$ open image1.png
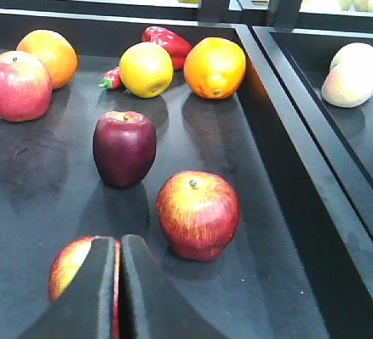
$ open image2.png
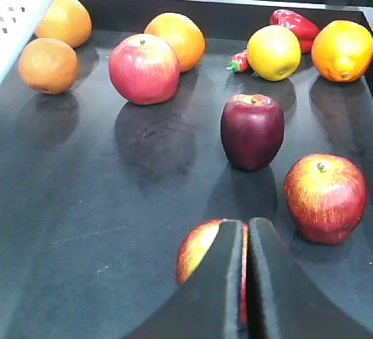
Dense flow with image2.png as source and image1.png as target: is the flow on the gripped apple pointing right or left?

Left.

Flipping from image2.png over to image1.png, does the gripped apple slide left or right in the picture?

Left.

